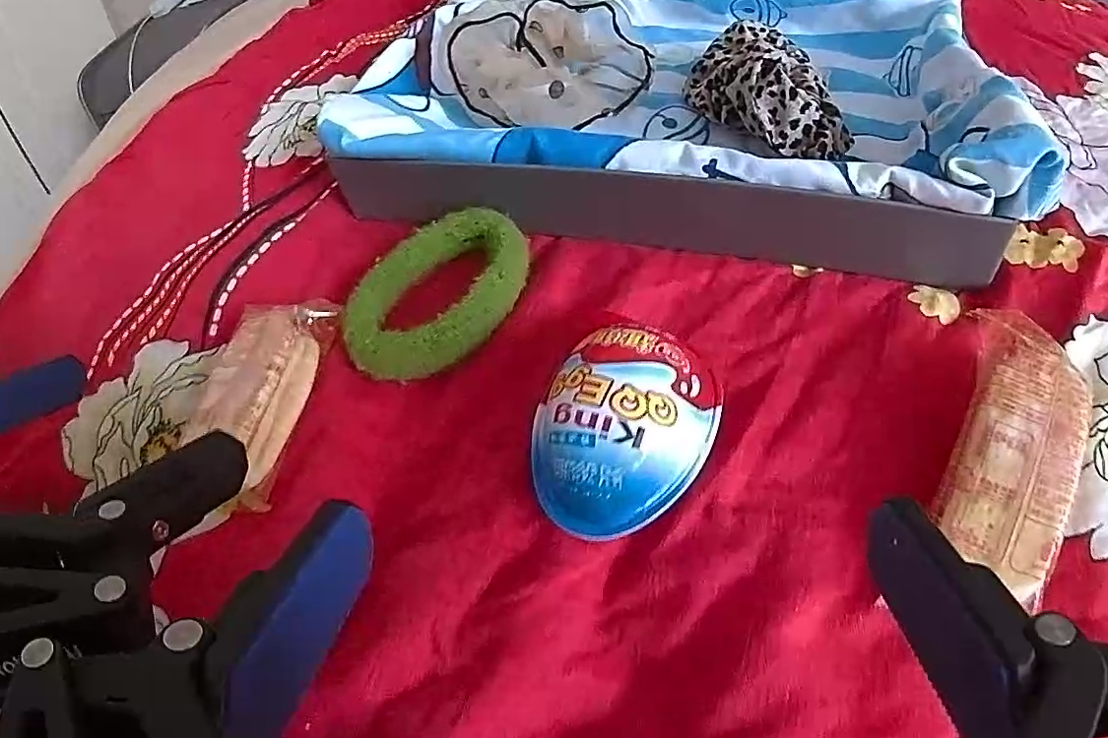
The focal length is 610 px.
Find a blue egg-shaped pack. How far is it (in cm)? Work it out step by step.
Position in the image: (630, 411)
Opposite edges: (571, 534), (670, 336)
Span in the image = sqrt((670 - 571)^2 + (534 - 336)^2) = 221 px
True span ≈ 6.2 cm
Distance from the camera = focal length * true span / span in the image = 610 * 6.2 / 221 = 17.1 cm
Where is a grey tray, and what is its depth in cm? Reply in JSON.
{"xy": [707, 215], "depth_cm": 22.5}
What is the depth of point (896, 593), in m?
0.092
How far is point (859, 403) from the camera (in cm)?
18.6
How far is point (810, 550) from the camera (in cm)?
15.7
